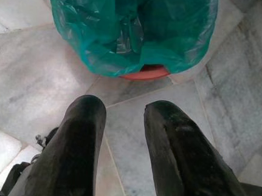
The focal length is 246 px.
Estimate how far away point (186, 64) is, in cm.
39.9
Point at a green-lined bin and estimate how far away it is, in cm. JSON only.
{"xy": [133, 10], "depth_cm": 59.8}
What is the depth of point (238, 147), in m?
0.697
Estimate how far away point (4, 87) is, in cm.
62.9
